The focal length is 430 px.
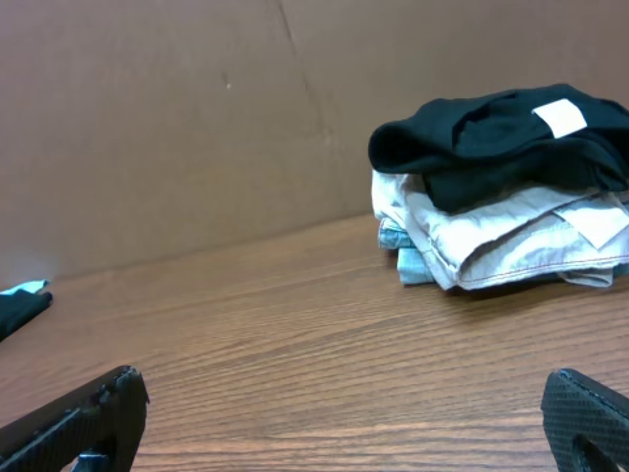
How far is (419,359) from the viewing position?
1.136 feet

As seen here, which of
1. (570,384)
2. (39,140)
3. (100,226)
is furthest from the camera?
(100,226)

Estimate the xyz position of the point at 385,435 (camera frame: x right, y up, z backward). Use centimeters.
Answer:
(5.0, -14.0, -29.4)

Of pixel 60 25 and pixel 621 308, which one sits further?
pixel 60 25

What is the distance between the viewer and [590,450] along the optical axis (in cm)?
7.7

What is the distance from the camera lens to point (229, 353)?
441 millimetres

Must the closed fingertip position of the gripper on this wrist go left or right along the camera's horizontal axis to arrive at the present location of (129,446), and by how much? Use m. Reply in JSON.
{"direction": "left", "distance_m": 0.045}

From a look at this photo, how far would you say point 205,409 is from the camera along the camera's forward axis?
1.241 feet

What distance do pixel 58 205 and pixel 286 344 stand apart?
514 millimetres

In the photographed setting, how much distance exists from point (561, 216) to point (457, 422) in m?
0.187

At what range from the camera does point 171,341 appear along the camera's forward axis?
0.499 metres

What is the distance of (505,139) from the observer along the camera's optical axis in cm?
33.2

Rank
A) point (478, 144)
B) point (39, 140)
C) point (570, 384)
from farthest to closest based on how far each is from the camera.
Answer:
point (39, 140), point (478, 144), point (570, 384)

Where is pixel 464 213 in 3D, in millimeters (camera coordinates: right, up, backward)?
(130, 20, -358)

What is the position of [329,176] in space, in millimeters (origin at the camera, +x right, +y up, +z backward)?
(23, 87, -621)

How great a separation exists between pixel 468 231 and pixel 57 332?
575 mm

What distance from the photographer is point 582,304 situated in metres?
0.338

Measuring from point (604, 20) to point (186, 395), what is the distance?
0.611 meters

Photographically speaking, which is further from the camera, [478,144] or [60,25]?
[60,25]

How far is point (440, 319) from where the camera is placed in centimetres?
38.0

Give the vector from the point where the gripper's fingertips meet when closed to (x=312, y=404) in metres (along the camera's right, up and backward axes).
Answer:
(-0.007, -0.101, -0.248)

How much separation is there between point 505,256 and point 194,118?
453 millimetres

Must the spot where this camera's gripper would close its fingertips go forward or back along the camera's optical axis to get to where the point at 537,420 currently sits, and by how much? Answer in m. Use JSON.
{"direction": "forward", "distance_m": 0.170}

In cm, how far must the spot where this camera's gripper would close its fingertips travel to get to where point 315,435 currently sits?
24.7

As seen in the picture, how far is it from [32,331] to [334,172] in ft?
1.642

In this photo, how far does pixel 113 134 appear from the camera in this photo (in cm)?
63.5
